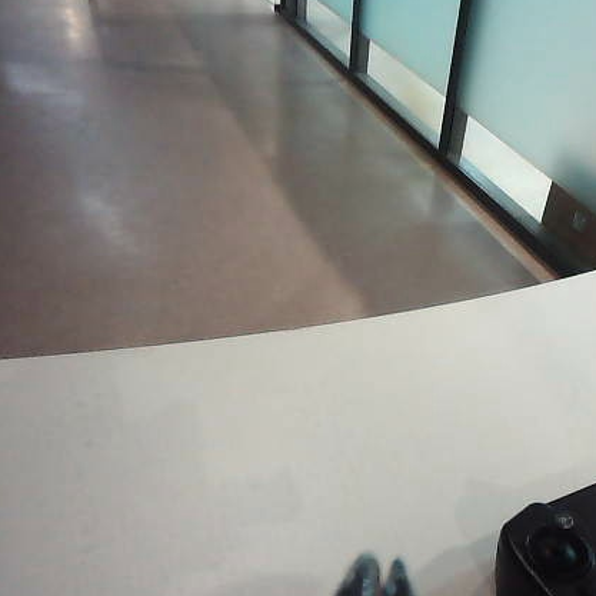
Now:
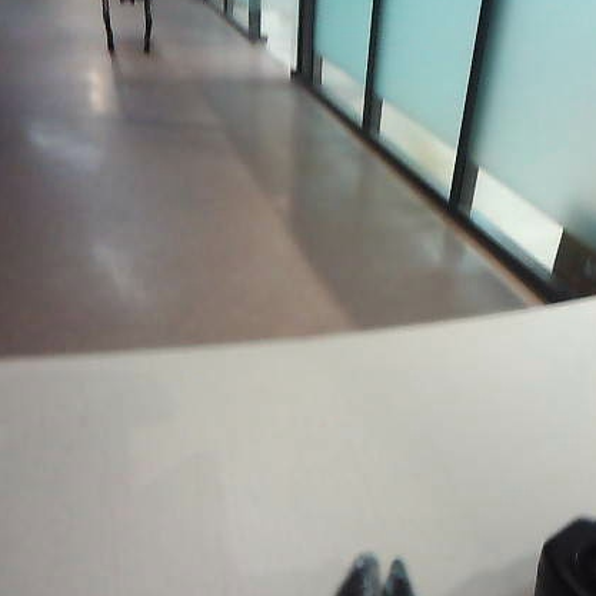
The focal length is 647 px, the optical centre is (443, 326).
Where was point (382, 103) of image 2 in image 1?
[369, 44]
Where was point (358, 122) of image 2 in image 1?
[344, 62]
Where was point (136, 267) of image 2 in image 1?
[125, 221]
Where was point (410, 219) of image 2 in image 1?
[399, 168]
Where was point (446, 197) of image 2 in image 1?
[435, 145]
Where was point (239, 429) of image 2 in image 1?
[237, 420]
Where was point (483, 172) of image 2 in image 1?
[472, 120]
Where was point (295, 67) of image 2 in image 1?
[278, 1]
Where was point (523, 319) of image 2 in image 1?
[498, 303]
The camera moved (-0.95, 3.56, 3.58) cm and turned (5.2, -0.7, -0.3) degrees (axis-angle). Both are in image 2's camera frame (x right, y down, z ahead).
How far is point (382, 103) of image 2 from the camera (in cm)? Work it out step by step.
Match in image 1: (369, 44)
Lens distortion: small
With the camera's turn undone = (369, 44) rotated by (-5.2, 0.7, 0.3) degrees = (381, 111)
Disparity in y = 111 - 103 = 8 px, too small to triangulate
Depth ≈ 334.4 cm
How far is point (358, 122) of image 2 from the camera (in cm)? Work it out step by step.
Match in image 1: (344, 62)
Lens distortion: small
With the camera's turn undone = (344, 62) rotated by (-5.2, 0.7, 0.3) degrees = (356, 128)
Disparity in y = 128 - 122 = 6 px, too small to triangulate
Depth ≈ 360.5 cm
